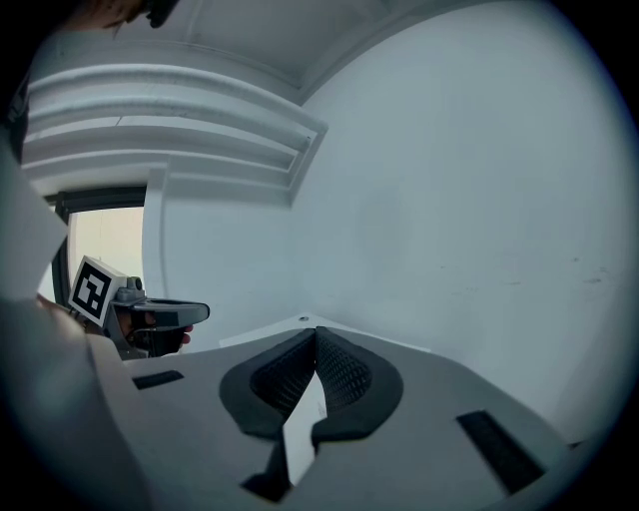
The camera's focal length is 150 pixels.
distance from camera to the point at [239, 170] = 38.5 inches
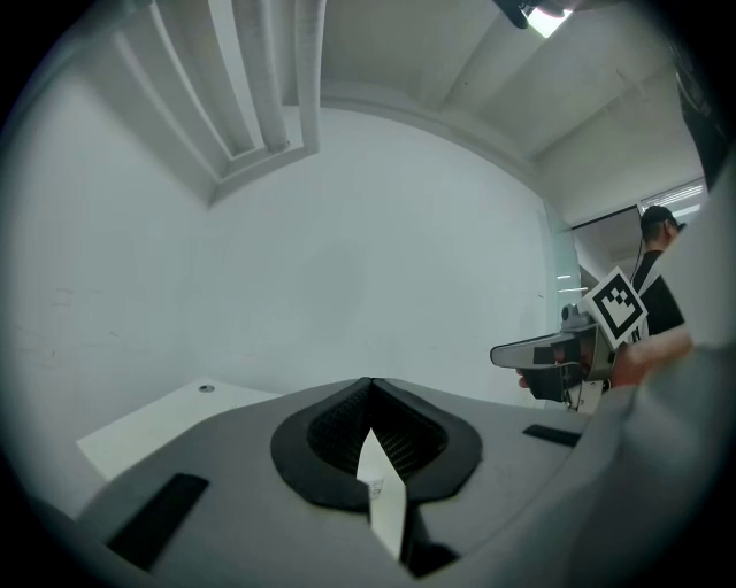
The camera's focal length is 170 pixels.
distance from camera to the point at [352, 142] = 34.1 inches
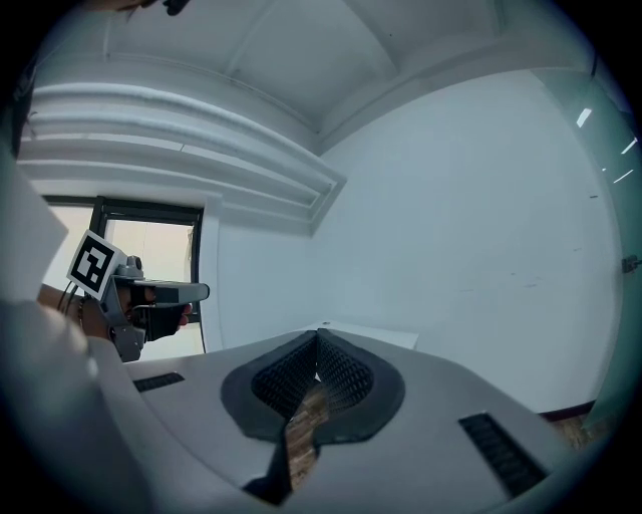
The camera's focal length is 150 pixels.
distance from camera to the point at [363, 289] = 45.4 inches
